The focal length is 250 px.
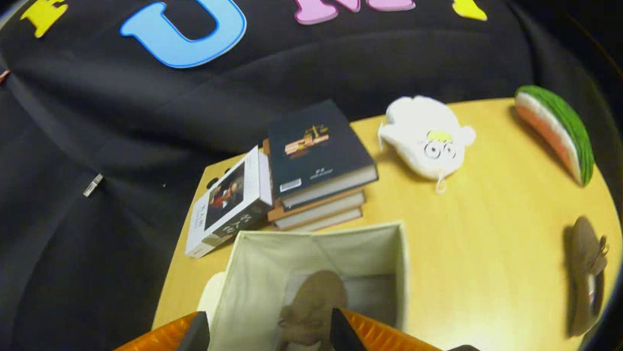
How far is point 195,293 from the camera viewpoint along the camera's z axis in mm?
440

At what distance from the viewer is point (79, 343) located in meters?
0.335

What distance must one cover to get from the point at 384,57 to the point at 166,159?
2.694 feet

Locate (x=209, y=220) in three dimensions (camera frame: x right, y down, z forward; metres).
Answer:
(-0.212, 0.104, 0.482)

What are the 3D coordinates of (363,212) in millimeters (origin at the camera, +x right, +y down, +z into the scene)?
(101, 76, 464)

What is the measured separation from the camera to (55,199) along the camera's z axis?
1.701 ft

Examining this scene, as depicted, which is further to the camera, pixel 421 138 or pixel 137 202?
pixel 137 202

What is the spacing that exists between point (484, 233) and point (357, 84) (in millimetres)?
557

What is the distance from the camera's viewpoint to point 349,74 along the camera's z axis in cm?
66.9

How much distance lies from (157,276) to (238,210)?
0.688 metres

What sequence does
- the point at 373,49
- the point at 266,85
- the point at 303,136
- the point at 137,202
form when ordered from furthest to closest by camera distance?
the point at 137,202 > the point at 266,85 > the point at 373,49 > the point at 303,136

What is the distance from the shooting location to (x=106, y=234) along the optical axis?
0.662 metres

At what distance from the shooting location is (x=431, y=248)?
35.9 cm

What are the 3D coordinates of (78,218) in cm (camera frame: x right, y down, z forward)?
(-81.1, 13.0, 58.4)

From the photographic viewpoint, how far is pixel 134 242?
2.470 ft

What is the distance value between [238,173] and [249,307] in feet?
1.106

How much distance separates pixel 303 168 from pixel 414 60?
0.545m

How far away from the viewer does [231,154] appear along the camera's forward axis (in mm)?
838

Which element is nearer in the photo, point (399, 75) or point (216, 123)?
point (399, 75)

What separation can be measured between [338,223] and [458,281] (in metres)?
0.249

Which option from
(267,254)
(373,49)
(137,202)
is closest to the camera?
(267,254)

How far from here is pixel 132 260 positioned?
710 millimetres

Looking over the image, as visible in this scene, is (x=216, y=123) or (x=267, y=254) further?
(x=216, y=123)
